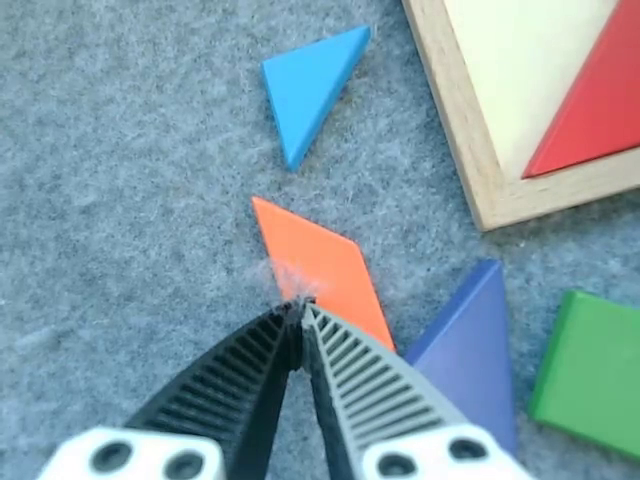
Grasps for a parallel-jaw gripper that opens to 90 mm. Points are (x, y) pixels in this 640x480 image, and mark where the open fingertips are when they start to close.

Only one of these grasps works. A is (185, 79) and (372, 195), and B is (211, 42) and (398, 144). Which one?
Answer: B

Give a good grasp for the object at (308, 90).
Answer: [[240, 57], [368, 122]]

